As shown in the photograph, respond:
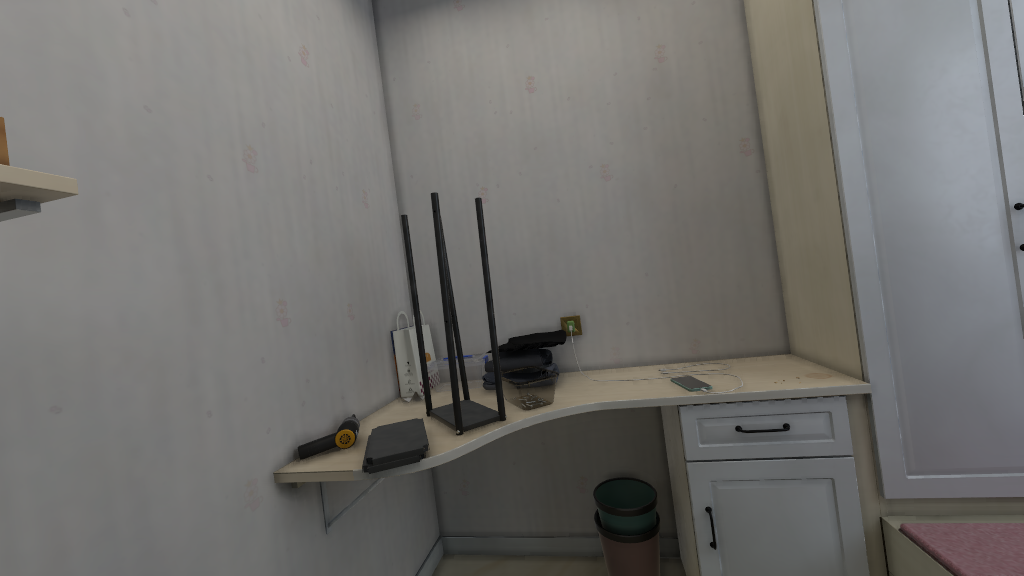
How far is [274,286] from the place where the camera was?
106.1 cm

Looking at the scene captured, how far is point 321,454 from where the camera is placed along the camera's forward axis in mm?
1070

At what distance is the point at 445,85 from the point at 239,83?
0.916 metres

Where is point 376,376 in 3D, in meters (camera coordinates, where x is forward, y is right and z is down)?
(1.476, -0.509, 0.332)

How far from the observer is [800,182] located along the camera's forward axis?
1.278 meters

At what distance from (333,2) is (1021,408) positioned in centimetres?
249.4

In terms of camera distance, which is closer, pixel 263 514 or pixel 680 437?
pixel 263 514

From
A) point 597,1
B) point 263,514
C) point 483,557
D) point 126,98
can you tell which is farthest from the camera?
point 483,557

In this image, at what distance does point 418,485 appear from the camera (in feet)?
5.505

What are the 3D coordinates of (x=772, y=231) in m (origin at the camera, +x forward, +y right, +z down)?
(1.502, 0.996, -0.216)

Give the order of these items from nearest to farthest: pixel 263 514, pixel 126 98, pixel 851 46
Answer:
1. pixel 126 98
2. pixel 263 514
3. pixel 851 46

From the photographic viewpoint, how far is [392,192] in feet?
5.861

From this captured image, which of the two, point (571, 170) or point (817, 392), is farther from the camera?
point (571, 170)

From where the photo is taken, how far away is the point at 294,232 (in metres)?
1.159

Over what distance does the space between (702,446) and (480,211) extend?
0.965 meters

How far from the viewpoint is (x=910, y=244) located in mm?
1050

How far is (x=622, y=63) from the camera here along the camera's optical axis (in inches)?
63.09

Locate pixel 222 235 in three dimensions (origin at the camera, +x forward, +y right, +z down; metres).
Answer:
(0.930, -0.685, -0.124)

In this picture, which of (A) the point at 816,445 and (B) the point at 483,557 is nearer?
(A) the point at 816,445

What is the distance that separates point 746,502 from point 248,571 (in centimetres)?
130.3

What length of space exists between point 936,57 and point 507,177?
1.326 metres

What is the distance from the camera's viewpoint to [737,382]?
123.0 centimetres

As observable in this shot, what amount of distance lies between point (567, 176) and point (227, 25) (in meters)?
1.181
